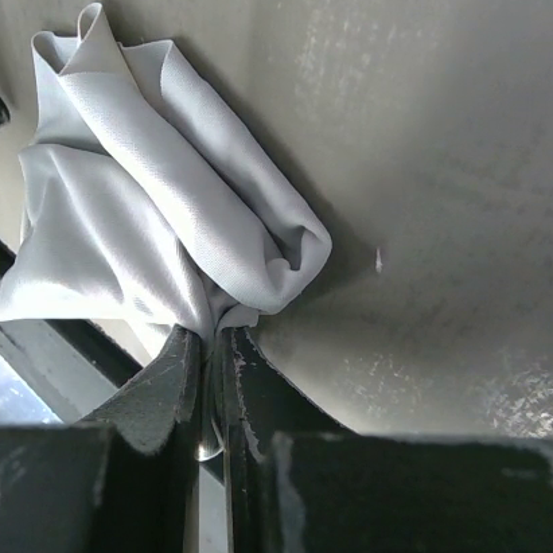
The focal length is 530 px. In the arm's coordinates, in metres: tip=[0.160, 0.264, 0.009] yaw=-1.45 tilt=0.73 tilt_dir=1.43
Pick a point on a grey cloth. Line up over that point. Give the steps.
Grey cloth: pixel (163, 222)
Going straight down, the gripper lands at: (223, 316)
Error right in the picture ≈ -0.005 m
Error up in the picture ≈ 0.039 m
Picture right, in the arm's axes = (cos(yaw), sin(yaw)) = (cos(-1.45), sin(-1.45)) = (0.121, -0.993)
Picture up, in the arm's axes = (-sin(yaw), cos(yaw)) = (0.993, 0.121)
Move = error right × picture right + error up × picture up = -0.005 × (0.121, -0.993) + 0.039 × (0.993, 0.121) = (0.038, 0.010) m
Target = tip + move = (0.160, 0.264) + (0.038, 0.010) = (0.198, 0.274) m
Length of the move = √(0.038² + 0.010²) = 0.039 m
Lined up already (within 0.02 m)? 0.039 ≥ 0.02, so no
